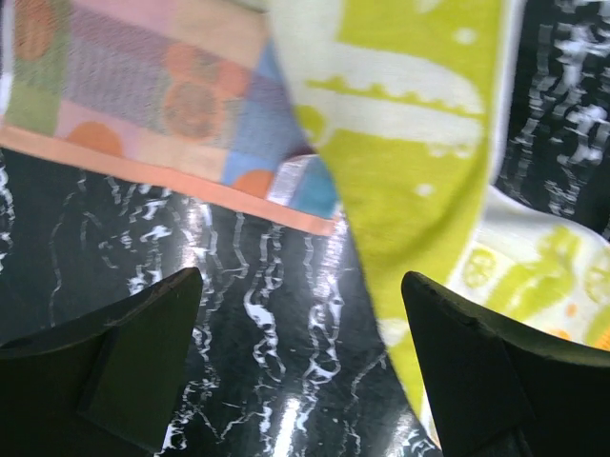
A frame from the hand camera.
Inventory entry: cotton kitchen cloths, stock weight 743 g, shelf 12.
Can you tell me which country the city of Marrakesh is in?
Marrakesh is in Morocco.
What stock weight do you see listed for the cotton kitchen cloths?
743 g
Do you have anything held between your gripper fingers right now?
No, my fingers are apart and nothing appears to be held between them.
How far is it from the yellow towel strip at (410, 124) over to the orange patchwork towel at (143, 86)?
around 17.1 centimeters
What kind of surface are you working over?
Black, marble-look with white veins.
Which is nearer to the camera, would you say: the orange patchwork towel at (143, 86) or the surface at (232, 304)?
the orange patchwork towel at (143, 86)
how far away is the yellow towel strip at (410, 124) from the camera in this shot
around 22.6 centimeters
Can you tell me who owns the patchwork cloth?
No, I can't tell.
